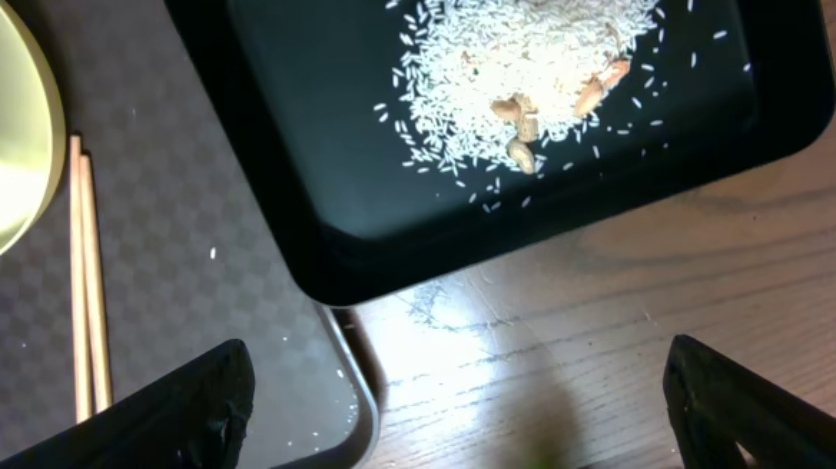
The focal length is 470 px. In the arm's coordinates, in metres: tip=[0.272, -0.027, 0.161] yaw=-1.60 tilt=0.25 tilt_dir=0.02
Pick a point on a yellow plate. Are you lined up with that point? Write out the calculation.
Yellow plate: at (29, 105)
Where the gripper would land: (454, 217)
Error right in the image ≈ -0.228 m
Error up in the image ≈ 0.060 m
Image right, in the arm's axes = (cos(yaw), sin(yaw)) = (cos(-1.60), sin(-1.60)) = (-0.029, -1.000)
Image up, in the arm's axes = (-sin(yaw), cos(yaw)) = (1.000, -0.029)
Move = error right · image right + error up · image up = -0.228 · (-0.029, -1.000) + 0.060 · (1.000, -0.029) = (0.067, 0.226) m
Goal = tip + move = (0.272, -0.027) + (0.067, 0.226) = (0.339, 0.199) m
Length of the move = √(0.067² + 0.226²) = 0.236 m
Lined up (within 0.02 m)? 0.236 ≥ 0.02, so no
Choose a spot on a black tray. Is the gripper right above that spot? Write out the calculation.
Black tray: at (287, 26)
Where the gripper would land: (454, 217)
Error right in the image ≈ -0.089 m
Error up in the image ≈ 0.102 m
Image right, in the arm's axes = (cos(yaw), sin(yaw)) = (cos(-1.60), sin(-1.60)) = (-0.029, -1.000)
Image up, in the arm's axes = (-sin(yaw), cos(yaw)) = (1.000, -0.029)
Move = error right · image right + error up · image up = -0.089 · (-0.029, -1.000) + 0.102 · (1.000, -0.029) = (0.105, 0.086) m
Goal = tip + move = (0.272, -0.027) + (0.105, 0.086) = (0.377, 0.059) m
Length of the move = √(0.105² + 0.086²) = 0.136 m
Lined up (within 0.02 m)? 0.136 ≥ 0.02, so no
